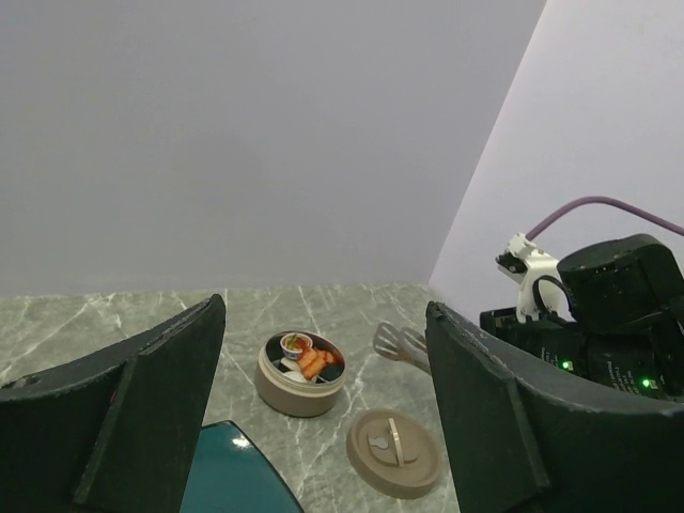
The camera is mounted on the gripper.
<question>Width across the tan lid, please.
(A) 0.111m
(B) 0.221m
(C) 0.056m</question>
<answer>(A)</answer>
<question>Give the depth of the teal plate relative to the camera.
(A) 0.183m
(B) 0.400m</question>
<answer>(B)</answer>
